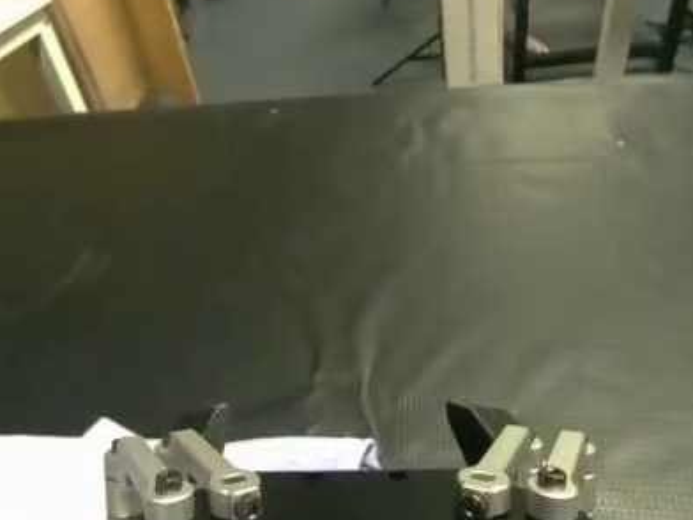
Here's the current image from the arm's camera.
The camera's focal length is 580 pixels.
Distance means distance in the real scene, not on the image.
(1) What's the distance between point (587,409) and point (639,69)?
Solution: 2.27 m
(2) What's the distance between point (361,462) and point (16,59)?
Solution: 2.34 m
(3) What's the distance between point (578,112) and point (368,89)?
Solution: 2.10 m
